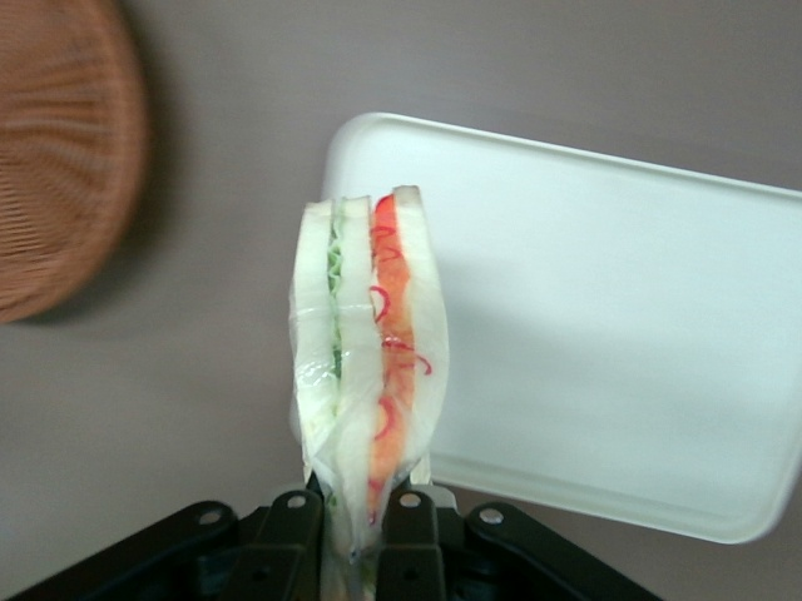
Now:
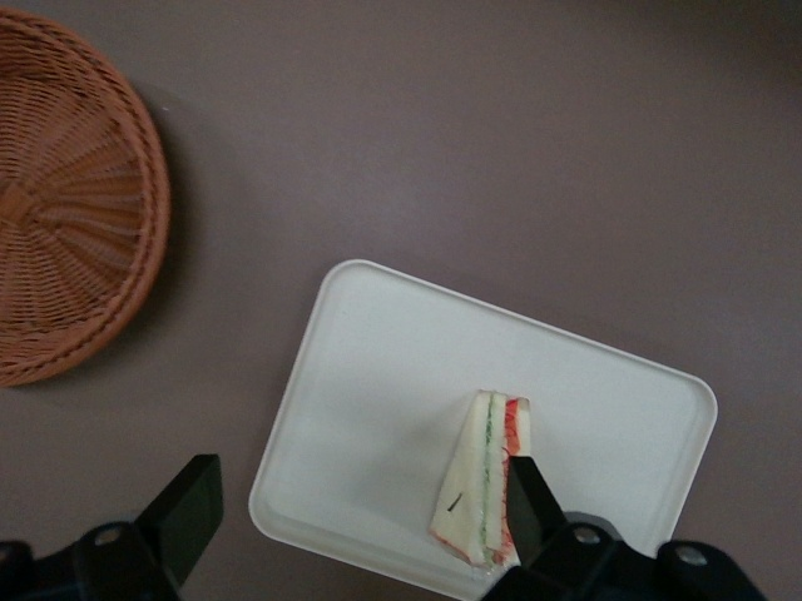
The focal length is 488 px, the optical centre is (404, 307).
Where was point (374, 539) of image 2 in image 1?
[442, 445]
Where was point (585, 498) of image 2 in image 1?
[697, 376]
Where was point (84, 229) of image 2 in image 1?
[55, 132]
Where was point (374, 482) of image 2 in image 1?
hidden
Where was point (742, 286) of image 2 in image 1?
out of view
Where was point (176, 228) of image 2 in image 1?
[157, 115]
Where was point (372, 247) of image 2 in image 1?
[391, 96]
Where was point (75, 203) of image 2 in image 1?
[37, 102]
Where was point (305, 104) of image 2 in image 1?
out of view
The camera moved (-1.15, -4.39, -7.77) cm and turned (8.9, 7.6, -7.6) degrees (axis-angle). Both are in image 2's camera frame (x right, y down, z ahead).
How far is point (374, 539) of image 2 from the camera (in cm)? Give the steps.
Same point in image 1: (442, 445)
Lens distortion: small
Without the rotation = (442, 445) rotated by (-8.9, -7.6, 7.6) degrees = (353, 531)
Shift in x = 353 - 374 = -21 px
Pixels from centre = 353 - 404 = -51 px
Depth = (focal length * move right - pixels from centre * move ahead) / shift = (488 * (-1.15) - (-51) * (-7.77)) / (-21) = (-561.2 - 396.27) / (-21) = -957.47 / (-21) = 45.6 cm
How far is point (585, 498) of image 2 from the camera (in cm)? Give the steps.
Same point in image 1: (697, 376)
Lens distortion: small
Without the rotation = (697, 376) rotated by (-8.9, -7.6, 7.6) degrees = (608, 482)
Shift in x = 608 - 585 = 23 px
Pixels from centre = 608 - 404 = 204 px
Depth = (focal length * move right - pixels from centre * move ahead) / shift = (488 * (-1.15) - 204 * (-7.77)) / 23 = (-561.2 - (-1585.08)) / 23 = 1023.88 / 23 = 44.5 cm
